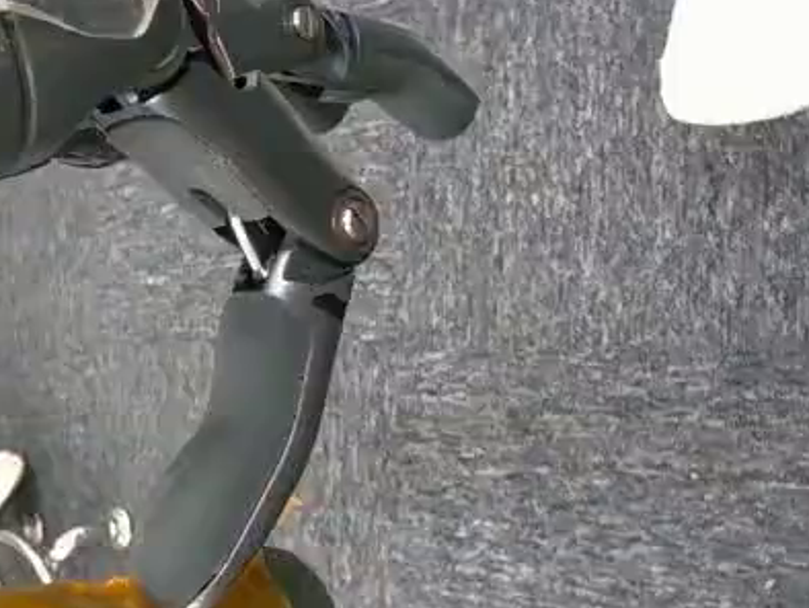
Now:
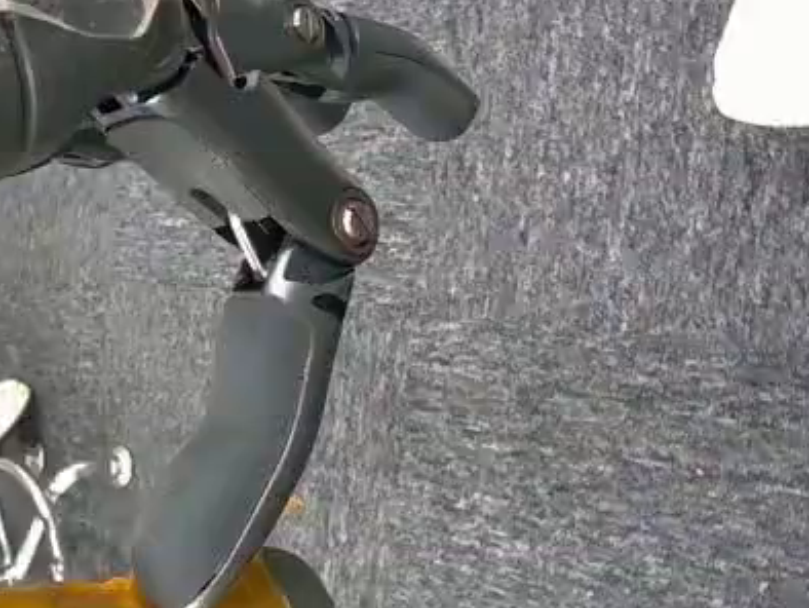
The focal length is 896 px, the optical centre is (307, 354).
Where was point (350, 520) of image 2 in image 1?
[353, 560]
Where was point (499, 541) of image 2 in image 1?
[504, 565]
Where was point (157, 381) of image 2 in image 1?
[149, 438]
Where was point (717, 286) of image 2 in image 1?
[691, 291]
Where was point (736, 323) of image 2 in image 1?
[713, 325]
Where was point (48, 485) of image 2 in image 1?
[47, 553]
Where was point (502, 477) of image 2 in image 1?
[500, 501]
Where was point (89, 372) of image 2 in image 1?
[82, 437]
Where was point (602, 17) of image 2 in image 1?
[554, 44]
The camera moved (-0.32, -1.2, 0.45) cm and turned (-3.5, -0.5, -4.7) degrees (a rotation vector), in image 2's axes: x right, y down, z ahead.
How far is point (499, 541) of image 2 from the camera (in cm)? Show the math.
Match in image 1: (504, 565)
Lens distortion: small
With the camera's turn undone = (504, 565) rotated by (3.5, 0.5, 4.7) degrees = (494, 524)
Disparity in y = 524 - 541 = -17 px
Pixels from centre = 524 - 354 = 170 px
Depth = (focal length × move down - pixels from centre × move ahead) / disparity = (896 × (-1.2) - 170 × 0.45) / (-17) = (-1075.2 - 76.5) / (-17) = -1151.7 / (-17) = 67.7 cm
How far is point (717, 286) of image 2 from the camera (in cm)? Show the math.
Match in image 1: (691, 291)
Lens distortion: small
With the camera's turn undone = (691, 291) rotated by (3.5, 0.5, 4.7) degrees = (708, 268)
Disparity in y = 268 - 286 = -18 px
Pixels from centre = 268 - 354 = -86 px
Depth = (focal length × move down - pixels from centre × move ahead) / disparity = (896 × (-1.2) - (-86) × 0.45) / (-18) = (-1075.2 - (-38.7)) / (-18) = -1036.5 / (-18) = 57.6 cm
